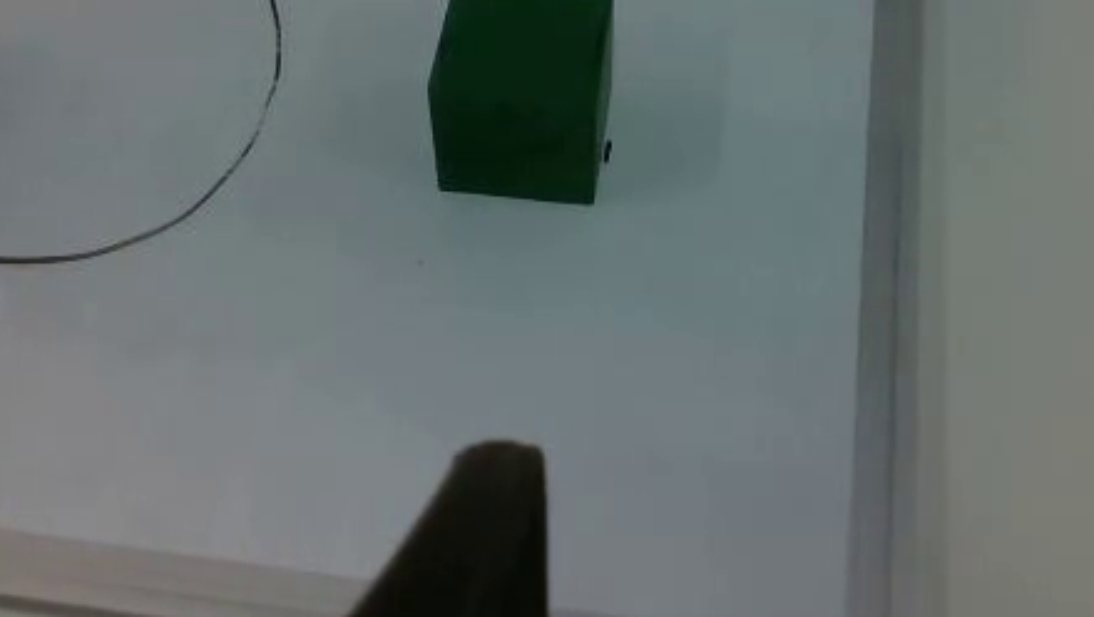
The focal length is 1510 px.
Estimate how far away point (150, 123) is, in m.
0.487
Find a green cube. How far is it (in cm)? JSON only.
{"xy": [518, 90], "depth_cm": 43.0}
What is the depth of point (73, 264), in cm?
45.2
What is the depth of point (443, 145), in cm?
44.9
